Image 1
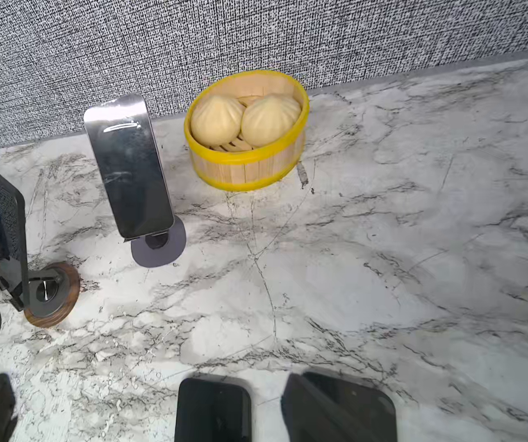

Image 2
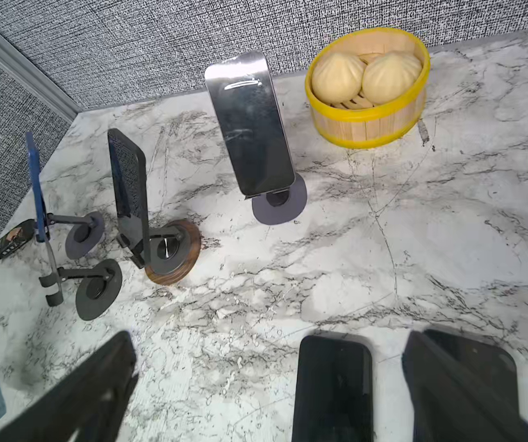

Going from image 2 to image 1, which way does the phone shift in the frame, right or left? left
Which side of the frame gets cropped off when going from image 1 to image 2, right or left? right
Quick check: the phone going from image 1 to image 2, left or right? right
